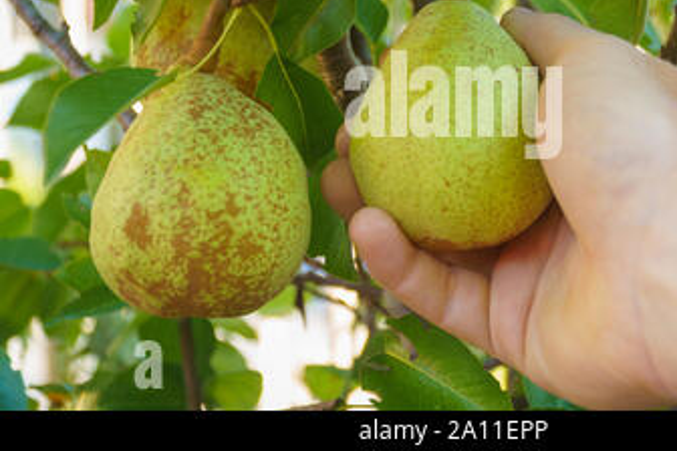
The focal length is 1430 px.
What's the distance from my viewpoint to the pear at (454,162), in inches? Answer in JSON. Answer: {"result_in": 18.0}
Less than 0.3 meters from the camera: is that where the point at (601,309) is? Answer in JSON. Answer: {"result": false}
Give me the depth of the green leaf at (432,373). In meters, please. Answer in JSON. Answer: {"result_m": 0.530}
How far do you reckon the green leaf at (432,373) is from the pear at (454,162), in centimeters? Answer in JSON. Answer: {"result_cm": 10.9}
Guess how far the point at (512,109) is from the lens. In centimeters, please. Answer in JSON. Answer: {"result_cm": 46.6}
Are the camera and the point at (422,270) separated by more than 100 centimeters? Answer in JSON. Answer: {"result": false}
